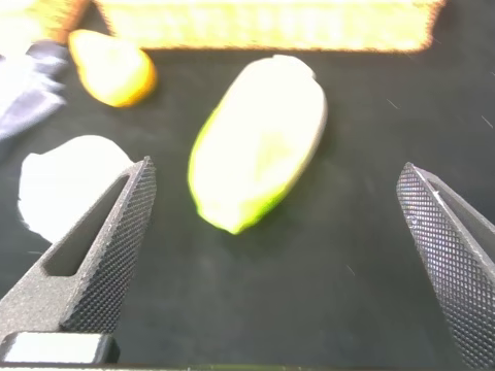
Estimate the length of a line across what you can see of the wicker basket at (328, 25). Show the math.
Actual span ≈ 38.3 cm
Edge pixels: (108, 25), (432, 25)
Span in the image = 432 - 108 = 324 px
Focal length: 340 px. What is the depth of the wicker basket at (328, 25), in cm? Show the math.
Distance from the camera = focal length × actual span / span in the image = 340 × 38.3 / 324 = 40.2 cm
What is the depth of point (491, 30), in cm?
37.3
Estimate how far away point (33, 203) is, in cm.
32.6
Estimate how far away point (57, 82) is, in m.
0.42
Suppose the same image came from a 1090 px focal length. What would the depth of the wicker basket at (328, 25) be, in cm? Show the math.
Distance from the camera = focal length × actual span / span in the image = 1090 × 38.3 / 324 = 128.8 cm
